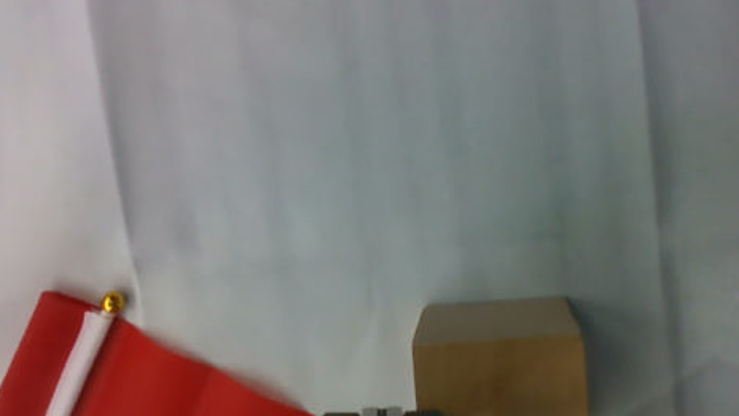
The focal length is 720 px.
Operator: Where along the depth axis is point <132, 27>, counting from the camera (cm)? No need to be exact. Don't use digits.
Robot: thirty centimetres
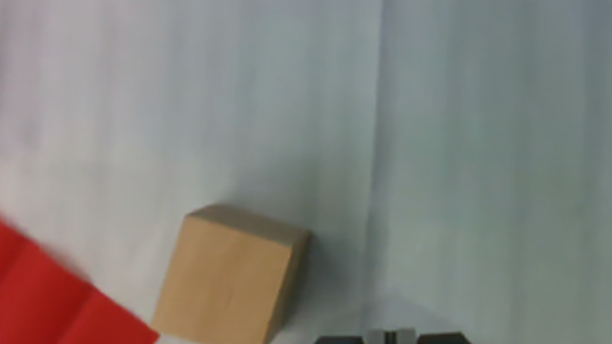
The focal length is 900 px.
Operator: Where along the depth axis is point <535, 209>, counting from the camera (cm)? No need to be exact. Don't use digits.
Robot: fifty centimetres
